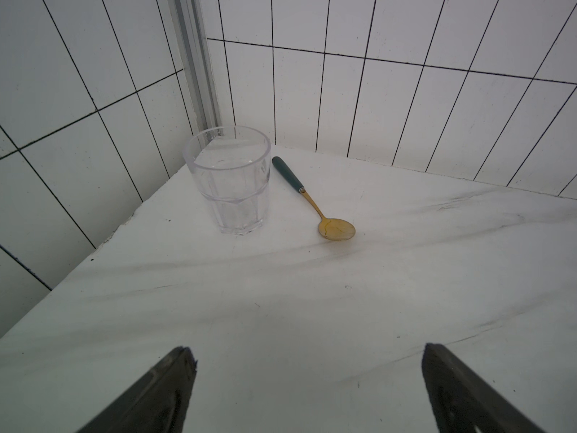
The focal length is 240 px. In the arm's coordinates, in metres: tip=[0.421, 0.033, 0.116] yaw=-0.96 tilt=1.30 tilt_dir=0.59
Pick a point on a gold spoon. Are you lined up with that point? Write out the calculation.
Gold spoon: at (336, 229)
Going straight down, the gripper lands at: (289, 415)
Gap right in the picture ≈ 0.049 m
Gap up in the picture ≈ 0.159 m
Picture right, in the arm's axes = (cos(yaw), sin(yaw)) = (cos(-0.96), sin(-0.96)) = (0.574, -0.819)
Picture up, in the arm's axes = (-sin(yaw), cos(yaw)) = (0.819, 0.574)
Move = gap right * picture right + gap up * picture up = 0.049 * (0.574, -0.819) + 0.159 * (0.819, 0.574) = (0.158, 0.051) m
Goal = tip + move = (0.421, 0.033) + (0.158, 0.051) = (0.579, 0.084) m
Distance to move = sqrt(0.158^2 + 0.051^2) = 0.166 m
Lined up (within 0.02 m)? 0.166 >= 0.02, so no
